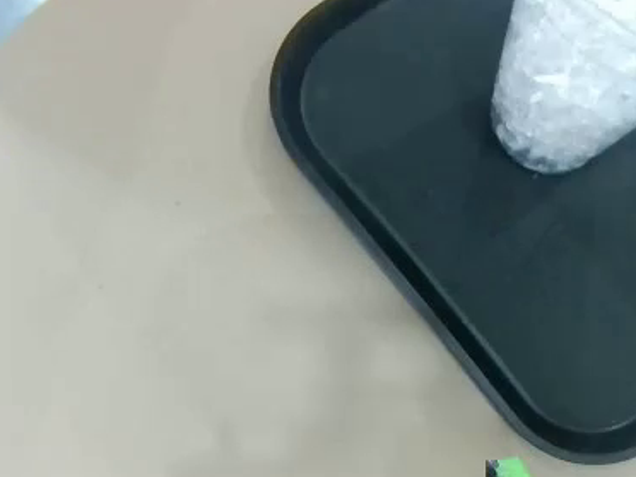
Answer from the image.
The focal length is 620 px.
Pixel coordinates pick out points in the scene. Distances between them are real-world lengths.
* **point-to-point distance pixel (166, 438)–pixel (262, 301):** 8.5 centimeters
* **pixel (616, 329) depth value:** 27.9 centimeters
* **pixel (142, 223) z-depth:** 31.4 centimeters
